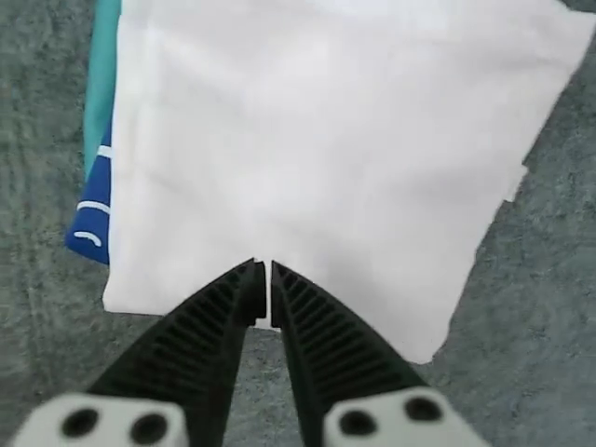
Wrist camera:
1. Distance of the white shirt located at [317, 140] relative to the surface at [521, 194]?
14.3 cm
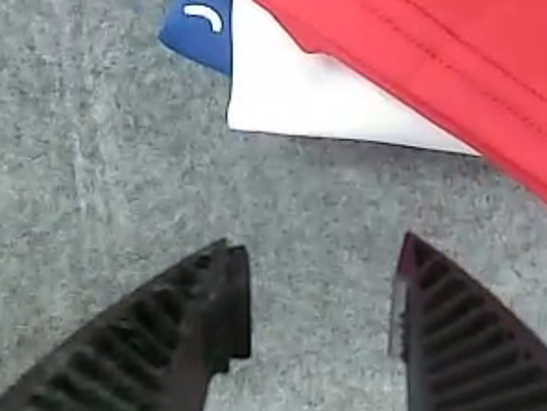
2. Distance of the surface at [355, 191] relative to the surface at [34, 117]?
10.5 cm
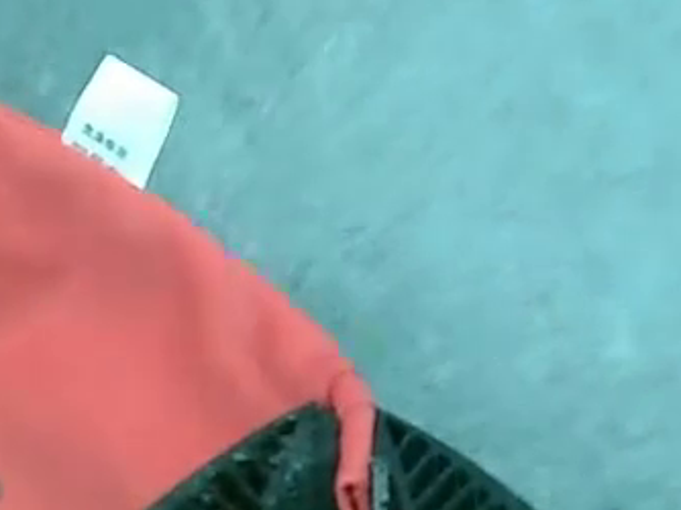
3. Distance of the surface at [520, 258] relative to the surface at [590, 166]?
4.3 cm
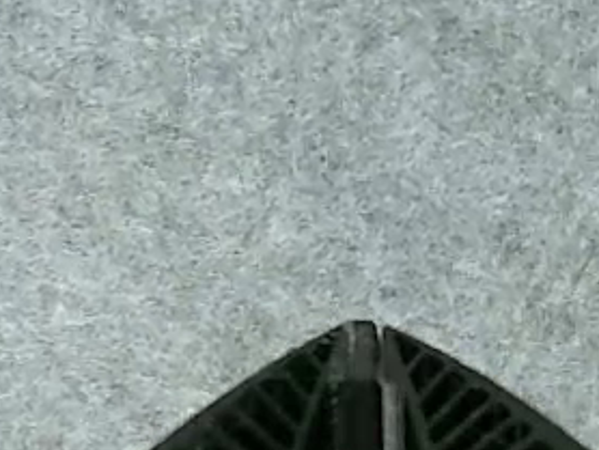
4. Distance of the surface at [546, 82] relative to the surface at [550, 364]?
7.4 cm
